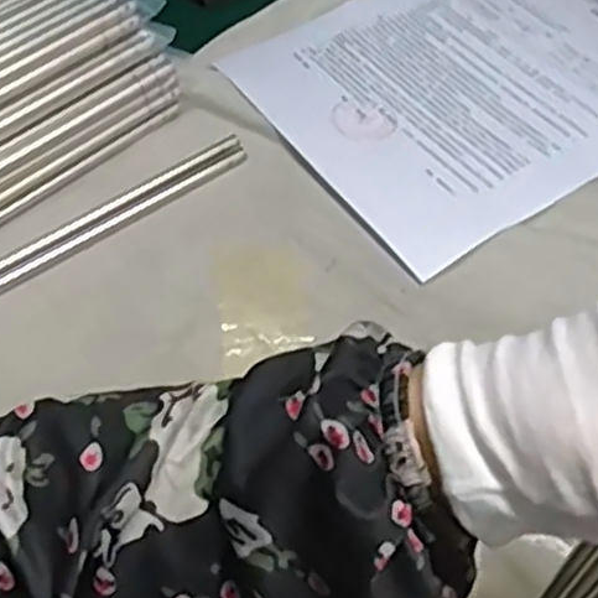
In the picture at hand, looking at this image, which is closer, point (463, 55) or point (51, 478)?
point (51, 478)

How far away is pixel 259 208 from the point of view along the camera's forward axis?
0.46 metres

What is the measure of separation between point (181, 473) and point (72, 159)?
0.28m

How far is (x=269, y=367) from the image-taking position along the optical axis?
0.834 ft

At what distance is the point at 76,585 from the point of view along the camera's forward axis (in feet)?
0.80

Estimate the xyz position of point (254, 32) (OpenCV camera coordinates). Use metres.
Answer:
(-0.030, -0.180, 0.561)

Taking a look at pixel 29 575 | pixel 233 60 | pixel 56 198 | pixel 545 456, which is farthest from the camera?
pixel 233 60

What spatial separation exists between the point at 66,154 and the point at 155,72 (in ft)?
0.23

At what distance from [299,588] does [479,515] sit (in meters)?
0.06

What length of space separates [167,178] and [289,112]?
0.284 feet

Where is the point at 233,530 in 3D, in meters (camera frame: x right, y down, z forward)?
(-0.018, 0.062, 0.234)

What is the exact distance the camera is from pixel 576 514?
19.8 cm

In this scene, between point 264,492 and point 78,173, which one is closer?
point 264,492

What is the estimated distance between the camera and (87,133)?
0.47m

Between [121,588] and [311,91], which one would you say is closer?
[121,588]

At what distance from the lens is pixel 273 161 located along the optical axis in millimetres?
487

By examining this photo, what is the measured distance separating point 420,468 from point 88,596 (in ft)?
0.34

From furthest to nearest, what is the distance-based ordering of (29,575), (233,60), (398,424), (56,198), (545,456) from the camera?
1. (233,60)
2. (56,198)
3. (29,575)
4. (398,424)
5. (545,456)

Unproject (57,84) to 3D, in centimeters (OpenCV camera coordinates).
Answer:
(-12.8, -11.4, 43.5)

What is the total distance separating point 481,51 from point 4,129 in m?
0.31

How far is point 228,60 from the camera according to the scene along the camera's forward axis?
54.3 centimetres

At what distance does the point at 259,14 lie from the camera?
0.56m

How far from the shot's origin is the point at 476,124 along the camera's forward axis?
19.99 inches
